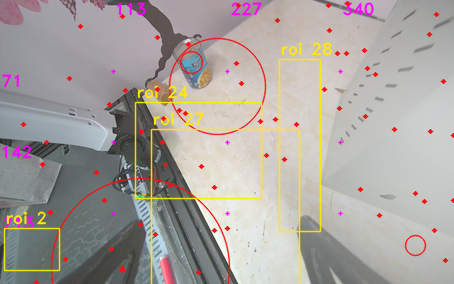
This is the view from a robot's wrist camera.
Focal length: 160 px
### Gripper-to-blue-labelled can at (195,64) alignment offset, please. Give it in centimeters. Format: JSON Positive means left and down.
{"left_cm": 6.6, "down_cm": -5.1}

